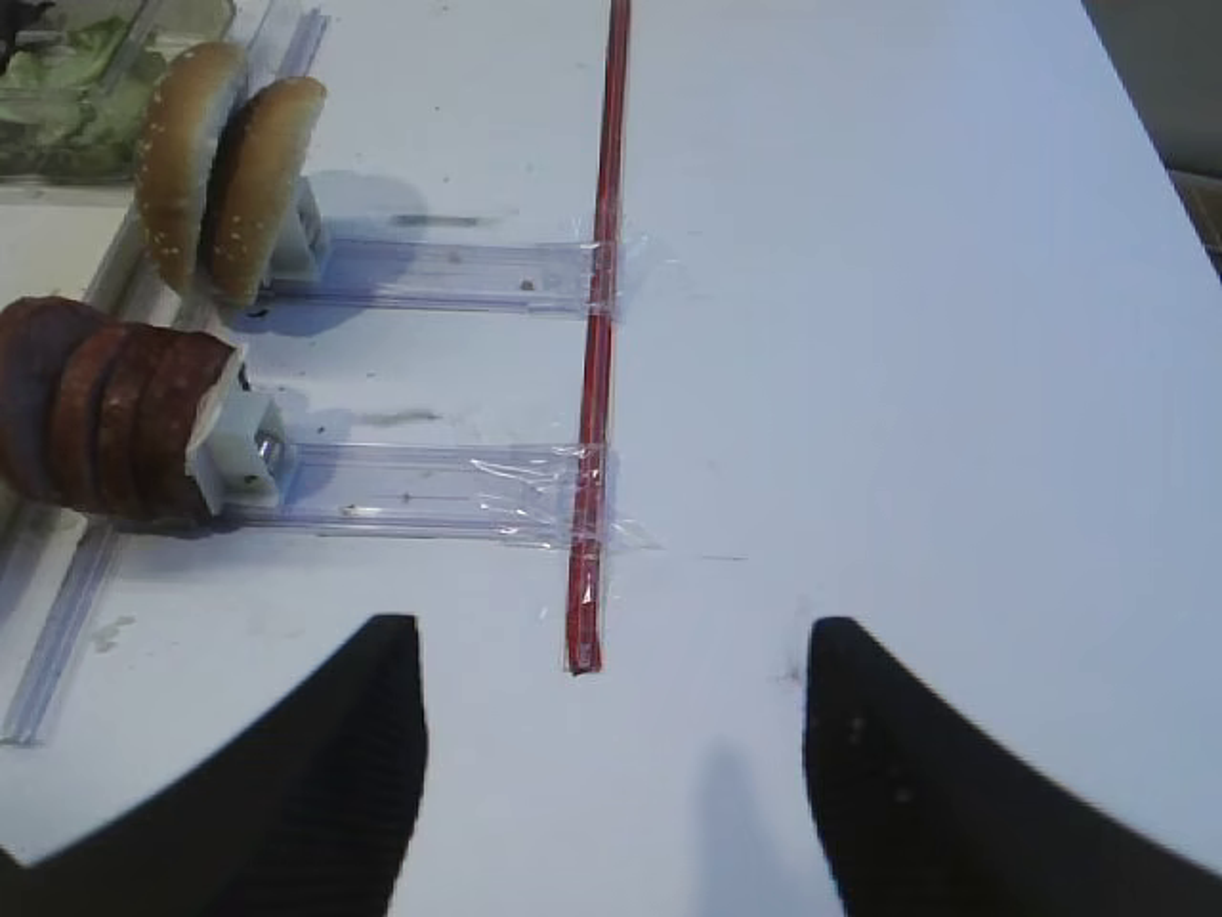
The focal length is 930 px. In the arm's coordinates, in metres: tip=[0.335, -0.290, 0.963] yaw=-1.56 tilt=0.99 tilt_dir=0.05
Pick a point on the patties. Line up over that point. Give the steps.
Patties: at (105, 426)
Where the gripper would land: (642, 905)
Gap right in the image: about -0.159 m
Gap up in the image: about 0.122 m
Image right, in the arm's axes = (cos(yaw), sin(yaw)) = (cos(-1.56), sin(-1.56)) = (0.011, -1.000)
Image up, in the arm's axes = (-sin(yaw), cos(yaw)) = (1.000, 0.011)
Move = gap right * image right + gap up * image up = -0.159 * (0.011, -1.000) + 0.122 * (1.000, 0.011) = (0.120, 0.160) m
Goal = tip + move = (0.335, -0.290) + (0.120, 0.160) = (0.455, -0.130) m
Distance to move = sqrt(0.120^2 + 0.160^2) = 0.200 m
Lined up to begin with (within 0.02 m)? 0.200 >= 0.02, so no
